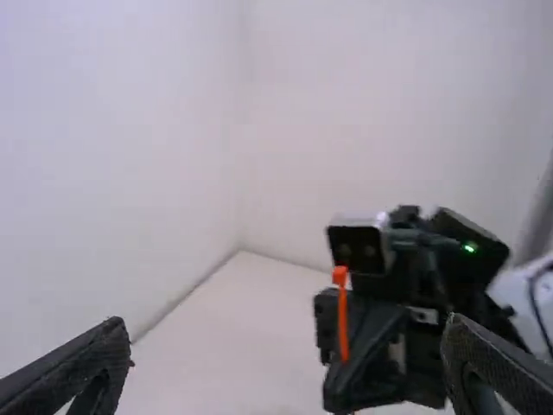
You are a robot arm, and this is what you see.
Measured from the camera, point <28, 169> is 16.7 inches away.
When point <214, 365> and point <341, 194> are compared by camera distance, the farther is point <341, 194>.
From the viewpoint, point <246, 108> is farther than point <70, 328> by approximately 16.4 inches.
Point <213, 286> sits 34.5 inches from the camera.
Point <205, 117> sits 31.8 inches from the camera.
